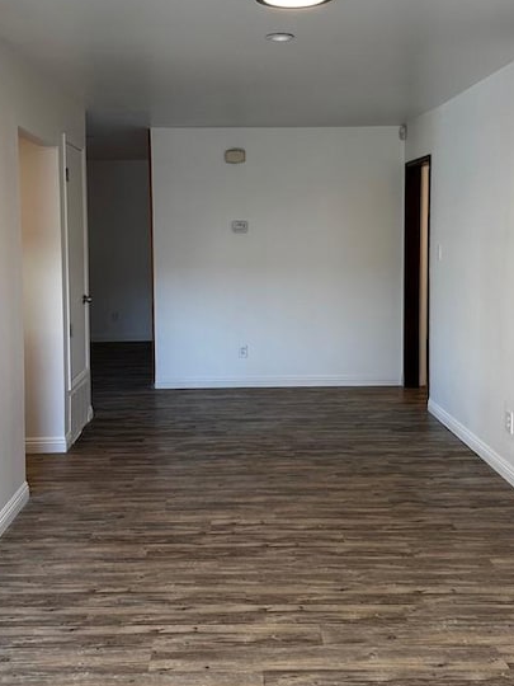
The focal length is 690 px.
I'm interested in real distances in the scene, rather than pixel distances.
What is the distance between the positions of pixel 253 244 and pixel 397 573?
398 cm

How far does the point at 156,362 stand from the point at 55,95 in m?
2.94

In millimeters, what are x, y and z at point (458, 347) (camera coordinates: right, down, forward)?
(1449, 24, 5038)

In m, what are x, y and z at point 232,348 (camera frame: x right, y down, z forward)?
(-0.23, 0.05, 6.67)

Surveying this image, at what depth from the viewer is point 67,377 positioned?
186 inches

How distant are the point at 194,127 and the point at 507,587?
15.4 feet

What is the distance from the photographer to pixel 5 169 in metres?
3.41

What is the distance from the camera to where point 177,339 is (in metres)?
6.64

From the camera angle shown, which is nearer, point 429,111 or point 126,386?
point 429,111

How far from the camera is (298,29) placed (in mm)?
3120

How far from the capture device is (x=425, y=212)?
6.44 m

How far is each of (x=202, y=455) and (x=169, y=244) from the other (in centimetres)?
245

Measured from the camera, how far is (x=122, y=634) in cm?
265

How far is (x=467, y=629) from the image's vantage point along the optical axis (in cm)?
268

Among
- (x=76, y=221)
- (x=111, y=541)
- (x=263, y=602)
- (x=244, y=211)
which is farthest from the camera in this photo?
(x=244, y=211)

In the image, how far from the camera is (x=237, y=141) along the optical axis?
635cm

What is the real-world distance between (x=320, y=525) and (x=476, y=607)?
96 centimetres

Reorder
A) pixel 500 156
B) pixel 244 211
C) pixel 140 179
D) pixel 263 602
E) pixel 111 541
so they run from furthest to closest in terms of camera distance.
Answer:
pixel 140 179
pixel 244 211
pixel 500 156
pixel 111 541
pixel 263 602

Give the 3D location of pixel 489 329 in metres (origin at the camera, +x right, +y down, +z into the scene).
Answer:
(1.47, -0.09, 4.42)

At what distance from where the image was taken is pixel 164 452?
4815mm

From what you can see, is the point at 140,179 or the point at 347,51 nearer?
the point at 347,51

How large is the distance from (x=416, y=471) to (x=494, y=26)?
8.54 ft
